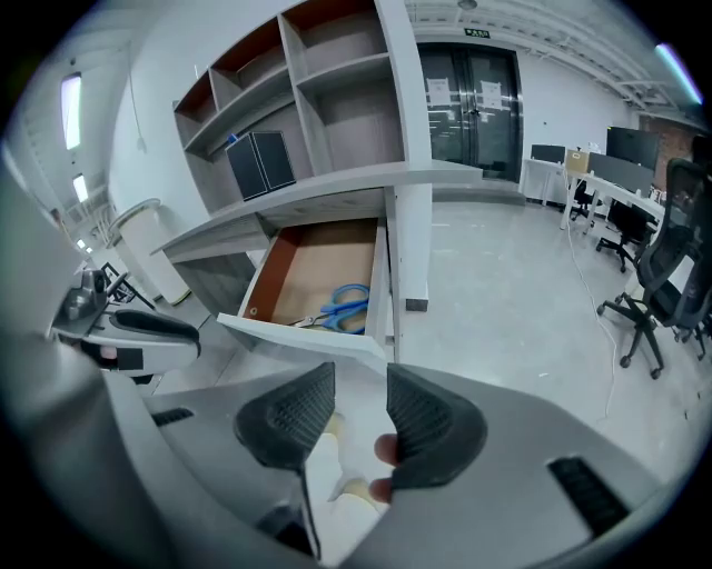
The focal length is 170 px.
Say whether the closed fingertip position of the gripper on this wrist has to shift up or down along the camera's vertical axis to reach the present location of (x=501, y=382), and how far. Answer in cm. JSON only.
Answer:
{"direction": "down", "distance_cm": 35.7}

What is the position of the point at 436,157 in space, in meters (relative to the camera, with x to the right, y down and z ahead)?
(1.297, -2.137, 2.302)

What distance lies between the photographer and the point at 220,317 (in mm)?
174

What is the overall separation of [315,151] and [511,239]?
71.67 inches

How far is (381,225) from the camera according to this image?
214mm

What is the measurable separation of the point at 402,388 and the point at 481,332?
86.2 centimetres

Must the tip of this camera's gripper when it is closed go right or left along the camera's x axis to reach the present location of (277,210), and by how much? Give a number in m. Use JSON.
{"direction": "left", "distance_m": 0.118}

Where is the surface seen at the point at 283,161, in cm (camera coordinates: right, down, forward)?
(-15.4, -24.5, 27.7)

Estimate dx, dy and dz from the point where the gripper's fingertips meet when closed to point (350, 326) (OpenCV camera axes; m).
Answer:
(-0.004, 0.002, 0.108)

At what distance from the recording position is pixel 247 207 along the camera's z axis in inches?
6.98

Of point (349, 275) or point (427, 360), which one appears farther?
point (427, 360)

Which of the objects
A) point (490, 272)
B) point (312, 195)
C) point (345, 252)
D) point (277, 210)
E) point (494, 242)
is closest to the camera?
point (312, 195)

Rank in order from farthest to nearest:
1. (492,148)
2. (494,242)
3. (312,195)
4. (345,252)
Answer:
(492,148)
(494,242)
(345,252)
(312,195)

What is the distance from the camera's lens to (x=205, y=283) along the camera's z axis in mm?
594

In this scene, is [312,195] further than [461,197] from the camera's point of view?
No

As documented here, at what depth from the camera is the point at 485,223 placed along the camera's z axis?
5.223 feet

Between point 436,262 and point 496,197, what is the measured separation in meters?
2.287

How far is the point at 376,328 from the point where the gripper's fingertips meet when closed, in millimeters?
53

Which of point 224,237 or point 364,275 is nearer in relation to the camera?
point 364,275

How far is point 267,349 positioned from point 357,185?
983mm

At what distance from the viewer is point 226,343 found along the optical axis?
0.799 m

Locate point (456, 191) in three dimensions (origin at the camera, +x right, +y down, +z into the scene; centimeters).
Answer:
(160.5, -152.6, 236.2)

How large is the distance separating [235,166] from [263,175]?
7.4 cm

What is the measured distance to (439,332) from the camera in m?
0.761

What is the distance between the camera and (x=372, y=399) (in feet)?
1.914

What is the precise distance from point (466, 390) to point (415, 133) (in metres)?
0.596

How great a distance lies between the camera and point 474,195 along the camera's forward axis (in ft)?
7.331
